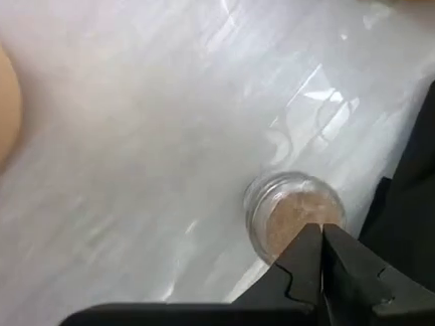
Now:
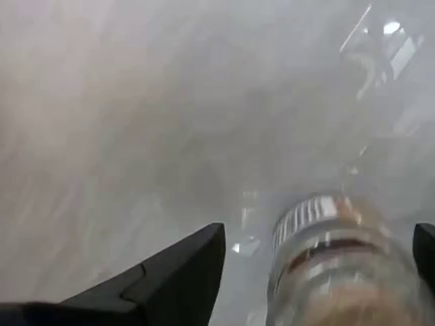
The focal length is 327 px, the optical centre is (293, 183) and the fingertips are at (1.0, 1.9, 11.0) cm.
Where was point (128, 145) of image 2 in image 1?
[149, 132]
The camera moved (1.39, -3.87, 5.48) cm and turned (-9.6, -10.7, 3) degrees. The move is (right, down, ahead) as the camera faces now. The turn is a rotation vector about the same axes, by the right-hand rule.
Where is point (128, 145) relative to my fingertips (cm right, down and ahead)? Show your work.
Same point in image 1: (149, 132)
Lens distortion: small
Without the rotation = (149, 132) rotated by (9.6, 10.7, -3) degrees = (209, 85)
Disparity in x = 209 − 128 = 81 px
Pixels from centre = 209 − 293 = -84 px
Depth = (focal length × move right − pixels from centre × move ahead) ÷ disparity = (327 × 1.39 − (-84) × 5.48) ÷ 81 = (454.53 − (-460.32)) ÷ 81 = 914.85 ÷ 81 = 11.3 cm
Right of the camera = (x − centre x) × depth ÷ focal length = (128 − 293) × 11.3 ÷ 327 = -5.7 cm
Down from the camera = (y − centre y) × depth ÷ focal length = (145 − 183) × 11.3 ÷ 327 = -1.3 cm
From the fingertips = (right, down, depth) − fingertips = (-5.7, -1.3, 11.3) − (1.0, 1.9, 11.0) = (-6.7, -3.2, 0.3) cm
If I closed now, would that point be between the fingertips? no
